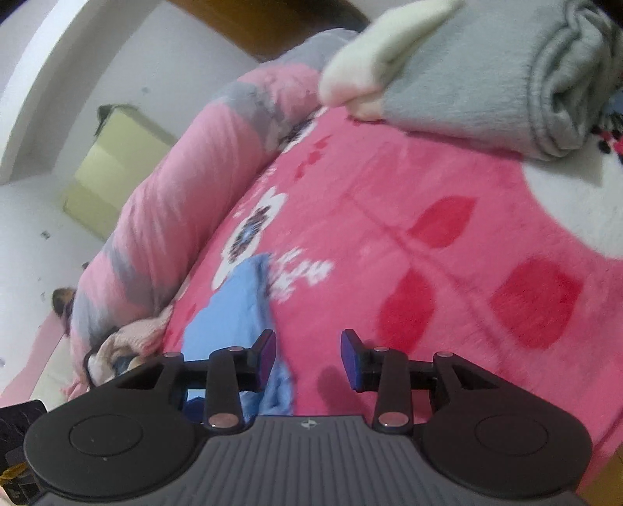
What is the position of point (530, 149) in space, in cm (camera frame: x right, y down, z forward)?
(12.8, -6.8, 12.1)

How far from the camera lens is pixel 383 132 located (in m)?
0.365

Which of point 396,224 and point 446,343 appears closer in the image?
point 446,343

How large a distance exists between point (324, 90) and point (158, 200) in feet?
1.885

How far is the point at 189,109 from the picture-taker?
220.5 cm

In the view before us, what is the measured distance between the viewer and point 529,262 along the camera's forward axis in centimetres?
11.7

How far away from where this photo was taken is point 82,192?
75.19 inches

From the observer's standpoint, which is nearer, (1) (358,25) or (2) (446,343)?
(2) (446,343)

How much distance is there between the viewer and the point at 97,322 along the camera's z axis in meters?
0.769

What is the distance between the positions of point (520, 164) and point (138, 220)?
90.4 cm

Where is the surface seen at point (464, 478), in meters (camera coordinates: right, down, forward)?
(0.028, 0.038, 0.036)

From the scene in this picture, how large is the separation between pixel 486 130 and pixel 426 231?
0.082 metres

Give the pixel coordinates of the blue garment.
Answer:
(234, 311)

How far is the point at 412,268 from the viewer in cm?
17.9

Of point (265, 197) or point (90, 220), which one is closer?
point (265, 197)

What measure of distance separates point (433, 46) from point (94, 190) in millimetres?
2627

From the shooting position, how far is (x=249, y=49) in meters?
1.813

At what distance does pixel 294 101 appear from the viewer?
812 millimetres
